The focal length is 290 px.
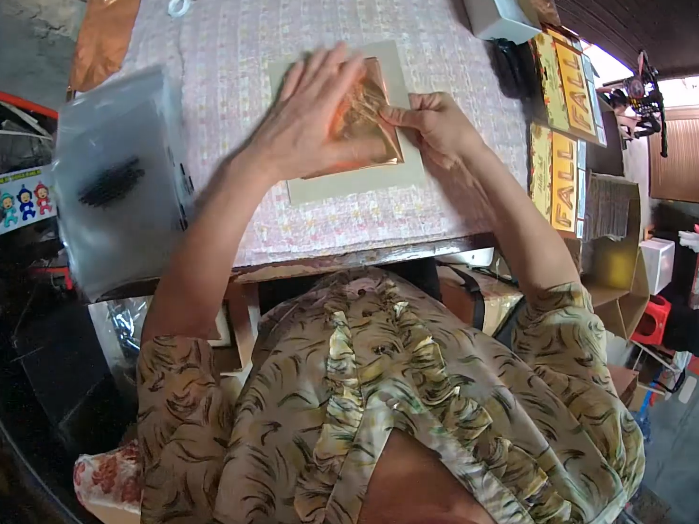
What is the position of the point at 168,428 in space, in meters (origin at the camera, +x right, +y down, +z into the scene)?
(-0.149, 0.140, 0.179)

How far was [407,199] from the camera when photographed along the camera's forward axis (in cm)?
36.9

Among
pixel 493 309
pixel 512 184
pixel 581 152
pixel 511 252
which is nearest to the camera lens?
pixel 512 184

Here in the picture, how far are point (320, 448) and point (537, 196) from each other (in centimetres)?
45.3

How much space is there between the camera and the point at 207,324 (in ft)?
0.977

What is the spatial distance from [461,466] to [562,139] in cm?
51.0

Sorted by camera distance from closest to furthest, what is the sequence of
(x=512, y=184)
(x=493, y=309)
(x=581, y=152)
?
(x=512, y=184)
(x=581, y=152)
(x=493, y=309)

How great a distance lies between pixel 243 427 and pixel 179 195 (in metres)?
0.266

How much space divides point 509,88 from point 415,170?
243 millimetres

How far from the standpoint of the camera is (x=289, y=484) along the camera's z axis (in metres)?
0.153

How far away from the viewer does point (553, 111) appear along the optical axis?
33.0cm

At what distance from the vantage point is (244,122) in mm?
316

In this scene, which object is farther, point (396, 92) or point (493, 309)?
point (493, 309)

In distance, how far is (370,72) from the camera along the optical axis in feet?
1.049

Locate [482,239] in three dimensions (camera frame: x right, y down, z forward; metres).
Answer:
(0.188, -0.031, 0.383)

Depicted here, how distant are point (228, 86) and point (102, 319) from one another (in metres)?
1.006

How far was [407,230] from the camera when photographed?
14.55 inches

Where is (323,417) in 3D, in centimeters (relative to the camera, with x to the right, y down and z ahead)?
(-1.9, 12.0, 20.2)

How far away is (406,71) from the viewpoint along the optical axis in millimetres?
336

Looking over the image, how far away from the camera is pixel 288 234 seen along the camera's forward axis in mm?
344

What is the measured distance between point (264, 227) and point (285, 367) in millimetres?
170

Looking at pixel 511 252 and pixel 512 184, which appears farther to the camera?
pixel 511 252

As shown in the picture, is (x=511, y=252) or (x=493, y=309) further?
(x=493, y=309)
